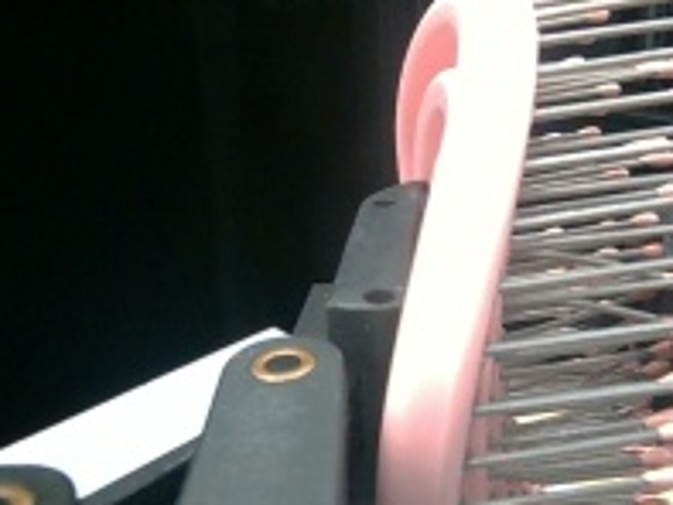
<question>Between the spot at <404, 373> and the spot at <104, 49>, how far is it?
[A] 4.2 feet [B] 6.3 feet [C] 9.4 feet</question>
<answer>A</answer>
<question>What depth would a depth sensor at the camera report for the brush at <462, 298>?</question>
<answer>0.2 feet</answer>
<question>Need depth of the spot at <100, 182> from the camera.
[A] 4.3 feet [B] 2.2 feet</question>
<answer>A</answer>
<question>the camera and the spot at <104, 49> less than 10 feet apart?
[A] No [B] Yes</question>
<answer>B</answer>
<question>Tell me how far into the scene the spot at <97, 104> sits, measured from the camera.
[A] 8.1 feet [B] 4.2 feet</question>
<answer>B</answer>
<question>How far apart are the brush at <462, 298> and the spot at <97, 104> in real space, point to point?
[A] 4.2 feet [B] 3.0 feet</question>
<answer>A</answer>
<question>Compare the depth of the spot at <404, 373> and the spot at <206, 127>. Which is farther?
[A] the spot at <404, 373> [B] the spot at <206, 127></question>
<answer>B</answer>
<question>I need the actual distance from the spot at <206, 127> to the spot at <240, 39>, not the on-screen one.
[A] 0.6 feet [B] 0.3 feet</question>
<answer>A</answer>
